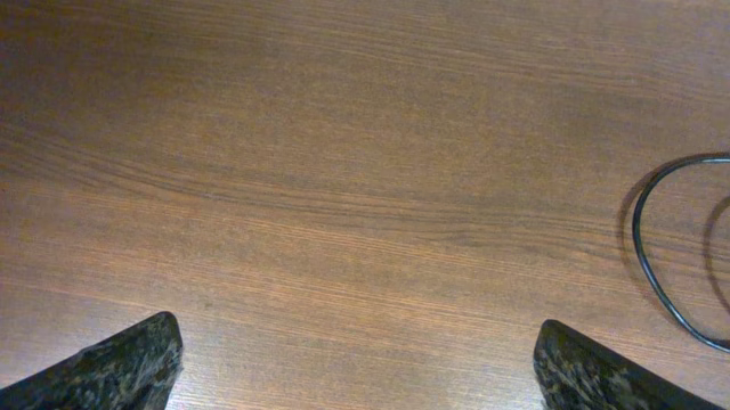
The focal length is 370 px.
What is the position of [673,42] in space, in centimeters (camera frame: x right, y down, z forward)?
(30.9, -16.4, 36.9)

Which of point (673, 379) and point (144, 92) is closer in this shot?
point (673, 379)

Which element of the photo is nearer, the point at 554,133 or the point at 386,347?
the point at 386,347

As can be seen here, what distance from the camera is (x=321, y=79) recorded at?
0.372 meters

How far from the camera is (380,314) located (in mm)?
334

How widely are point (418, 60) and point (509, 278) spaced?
0.752 ft

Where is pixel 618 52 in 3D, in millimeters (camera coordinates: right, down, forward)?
(254, -154, 368)

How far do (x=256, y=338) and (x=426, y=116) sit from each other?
0.263 m

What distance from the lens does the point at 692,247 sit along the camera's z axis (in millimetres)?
337

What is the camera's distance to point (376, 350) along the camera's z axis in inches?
12.98

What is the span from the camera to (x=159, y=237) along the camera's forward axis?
35.0 centimetres

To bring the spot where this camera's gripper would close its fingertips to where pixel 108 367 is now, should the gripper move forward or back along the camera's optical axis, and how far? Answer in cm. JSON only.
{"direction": "back", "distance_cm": 2.8}

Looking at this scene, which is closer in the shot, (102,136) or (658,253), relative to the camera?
(658,253)

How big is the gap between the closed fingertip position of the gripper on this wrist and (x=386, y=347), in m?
0.253

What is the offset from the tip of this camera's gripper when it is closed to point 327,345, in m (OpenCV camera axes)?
(-0.033, 0.092, 0.236)

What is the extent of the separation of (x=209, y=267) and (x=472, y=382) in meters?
0.260

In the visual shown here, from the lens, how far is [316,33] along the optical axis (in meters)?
0.380

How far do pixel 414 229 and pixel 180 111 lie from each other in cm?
26.1

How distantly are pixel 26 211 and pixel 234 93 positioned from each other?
231 mm

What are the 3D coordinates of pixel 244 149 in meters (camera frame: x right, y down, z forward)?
(-0.119, -0.055, 0.362)

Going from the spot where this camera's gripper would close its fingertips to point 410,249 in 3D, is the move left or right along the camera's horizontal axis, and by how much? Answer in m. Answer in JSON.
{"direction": "right", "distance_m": 0.041}

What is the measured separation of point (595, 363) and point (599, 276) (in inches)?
12.25

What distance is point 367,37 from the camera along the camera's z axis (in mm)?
378

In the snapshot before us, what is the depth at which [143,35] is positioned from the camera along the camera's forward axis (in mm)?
385

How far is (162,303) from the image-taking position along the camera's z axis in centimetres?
34.0
